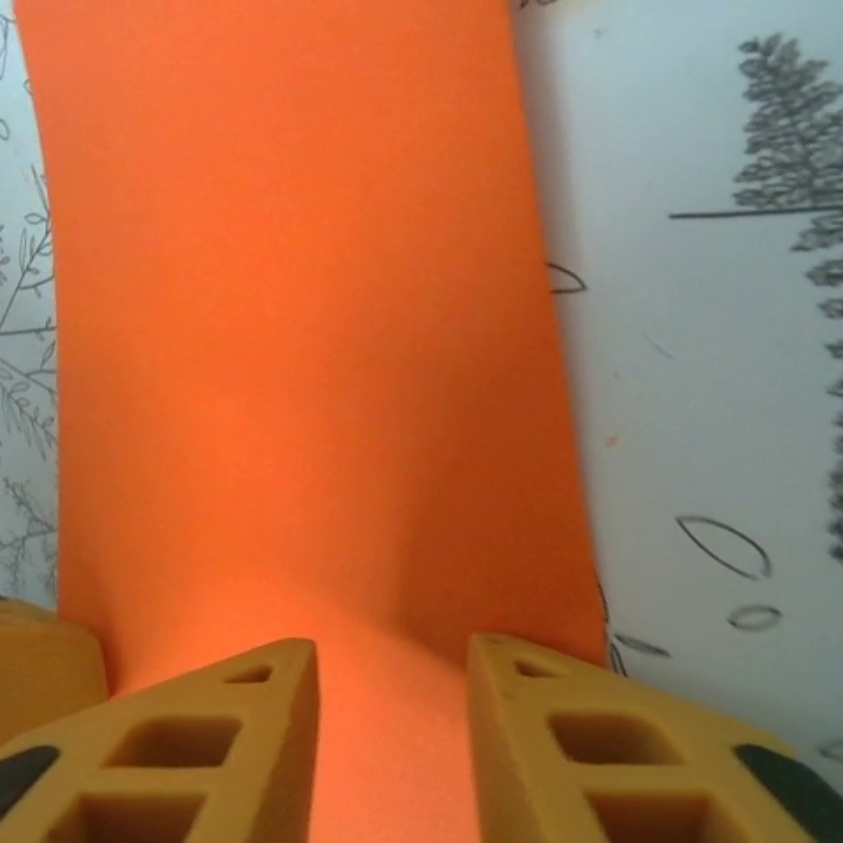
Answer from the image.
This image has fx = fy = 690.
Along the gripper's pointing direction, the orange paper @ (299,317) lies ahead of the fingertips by 0.029 m.
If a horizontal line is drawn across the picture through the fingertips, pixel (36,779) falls below it.
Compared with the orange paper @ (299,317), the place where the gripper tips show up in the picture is lower.
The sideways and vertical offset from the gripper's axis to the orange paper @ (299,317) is 0.014 m left and 0.041 m up.
